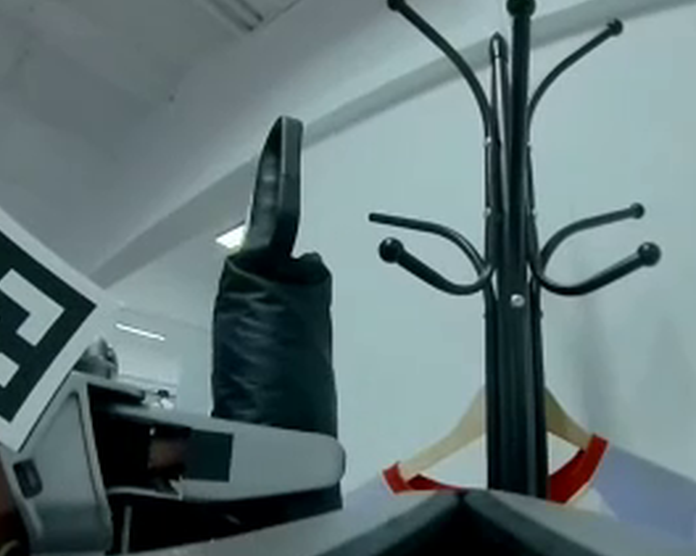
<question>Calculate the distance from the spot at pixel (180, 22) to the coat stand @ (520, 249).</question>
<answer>Somewhere around 134.7 inches.</answer>
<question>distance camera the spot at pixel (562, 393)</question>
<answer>Somewhere near 22.2 inches.</answer>
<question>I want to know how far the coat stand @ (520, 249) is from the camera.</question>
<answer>It's roughly 13.9 inches from the lens.</answer>
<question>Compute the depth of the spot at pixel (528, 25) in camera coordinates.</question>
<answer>It's about 9.8 inches away.</answer>
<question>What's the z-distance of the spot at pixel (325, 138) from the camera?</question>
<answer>The spot at pixel (325, 138) sits about 55.8 inches away.</answer>
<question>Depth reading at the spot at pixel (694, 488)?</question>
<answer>About 11.0 inches from the camera.</answer>
